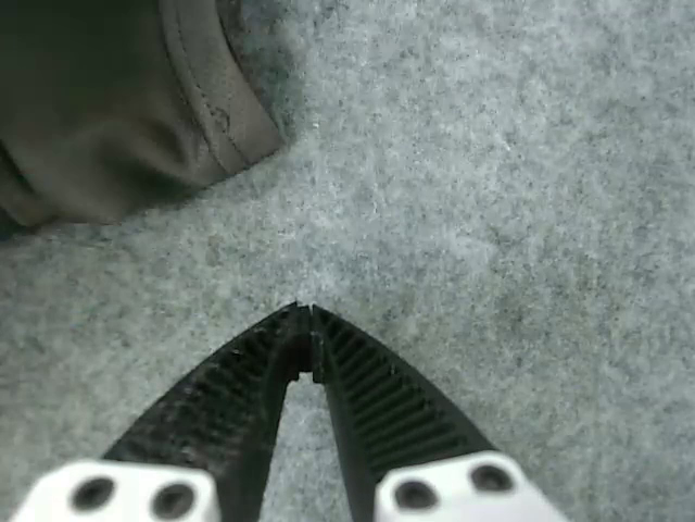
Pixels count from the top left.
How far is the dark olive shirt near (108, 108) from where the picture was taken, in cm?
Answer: 13.5cm
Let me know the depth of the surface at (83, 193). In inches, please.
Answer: 5.4in
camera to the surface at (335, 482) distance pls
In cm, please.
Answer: 13.7cm
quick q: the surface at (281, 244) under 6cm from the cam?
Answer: no
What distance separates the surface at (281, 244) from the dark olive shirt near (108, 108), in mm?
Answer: 60mm
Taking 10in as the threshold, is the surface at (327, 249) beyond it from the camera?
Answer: no
